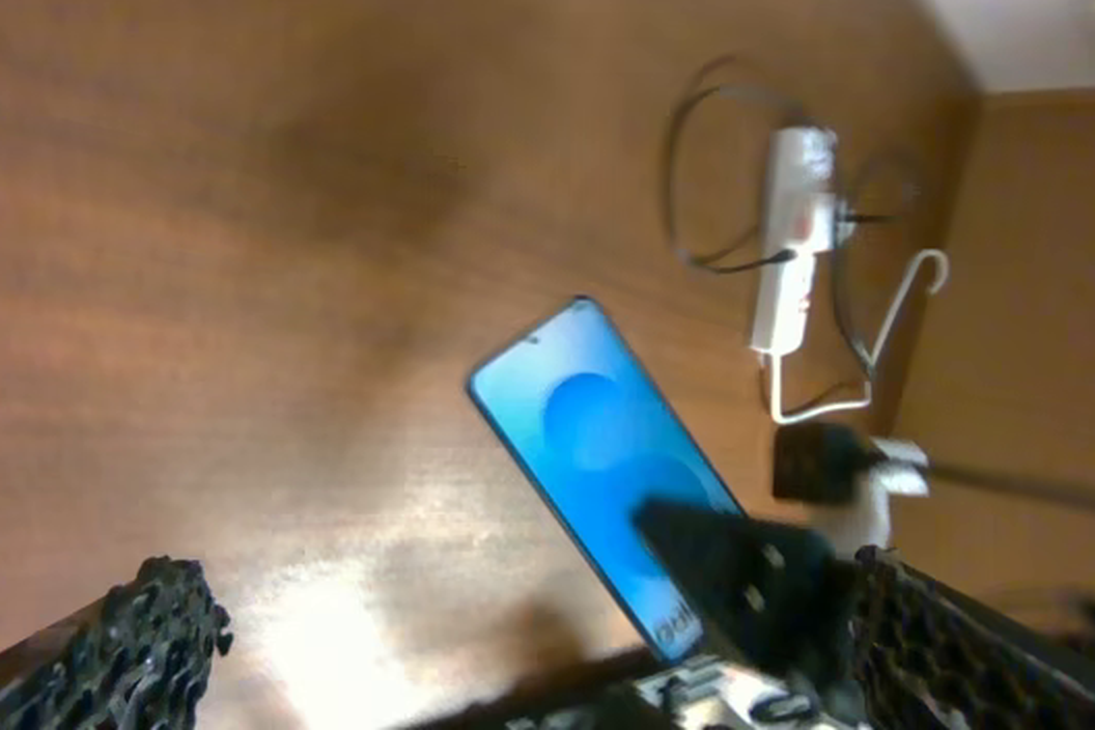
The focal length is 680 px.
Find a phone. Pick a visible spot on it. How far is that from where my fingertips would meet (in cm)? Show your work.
Where the fingertips would meet: pixel (531, 596), depth ≈ 9.5 cm
Phone: pixel (567, 397), depth ≈ 30.3 cm
Forward = object depth − fingertip depth = 30.3 − 9.5 = 20.8 cm
Right of the fingertips ≈ 1.4 cm
Down from the fingertips ≈ -1.6 cm
Straight-line distance = √(forward² + right² + down²) = √(20.8² + 1.4² + (-1.6)²) = 20.9 cm
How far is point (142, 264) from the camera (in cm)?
29.2
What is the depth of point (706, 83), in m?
0.52
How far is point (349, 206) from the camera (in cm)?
35.0
